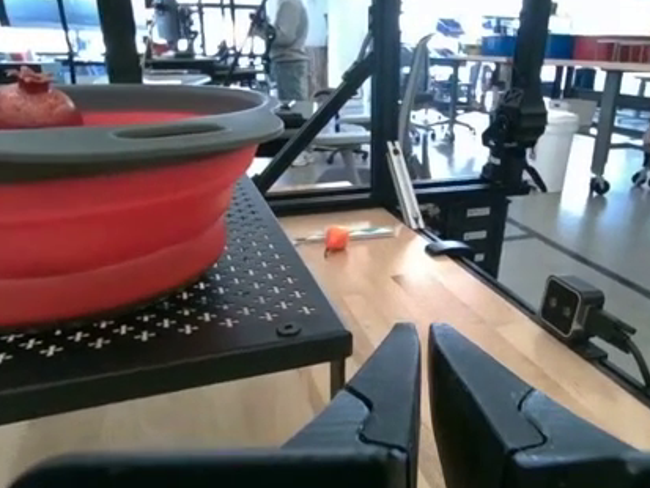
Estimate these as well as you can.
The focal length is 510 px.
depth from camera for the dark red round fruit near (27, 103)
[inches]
10.7 inches
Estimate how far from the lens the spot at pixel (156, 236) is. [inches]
7.7 inches
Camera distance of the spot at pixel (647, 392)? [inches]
14.5 inches
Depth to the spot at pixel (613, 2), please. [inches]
168.2 inches
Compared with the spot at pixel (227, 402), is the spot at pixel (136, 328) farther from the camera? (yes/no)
no
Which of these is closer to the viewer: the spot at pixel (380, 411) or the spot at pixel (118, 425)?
the spot at pixel (380, 411)
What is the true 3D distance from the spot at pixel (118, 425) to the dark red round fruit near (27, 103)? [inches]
8.7 inches
